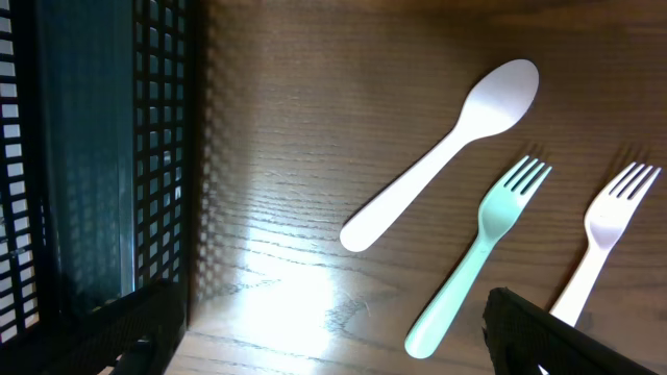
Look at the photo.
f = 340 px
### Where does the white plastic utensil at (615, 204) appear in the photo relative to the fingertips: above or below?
The white plastic utensil at (615, 204) appears above the fingertips in the photo.

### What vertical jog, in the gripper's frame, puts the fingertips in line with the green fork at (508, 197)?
Go 2.5 centimetres down.

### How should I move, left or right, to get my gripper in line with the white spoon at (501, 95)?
Should be right.

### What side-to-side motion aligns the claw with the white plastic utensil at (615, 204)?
18.0 centimetres to the right, roughly.

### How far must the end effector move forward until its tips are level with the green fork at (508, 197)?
12.2 centimetres or so.

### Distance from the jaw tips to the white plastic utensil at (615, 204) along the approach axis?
Roughly 11.7 centimetres.

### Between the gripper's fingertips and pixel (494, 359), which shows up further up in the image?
In the image, the gripper's fingertips appear further up.

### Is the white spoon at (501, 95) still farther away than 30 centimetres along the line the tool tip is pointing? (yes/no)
no

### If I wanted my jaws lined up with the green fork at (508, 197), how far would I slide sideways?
Looks like 11.3 centimetres to the right.

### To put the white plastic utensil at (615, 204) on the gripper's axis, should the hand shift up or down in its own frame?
It's down.

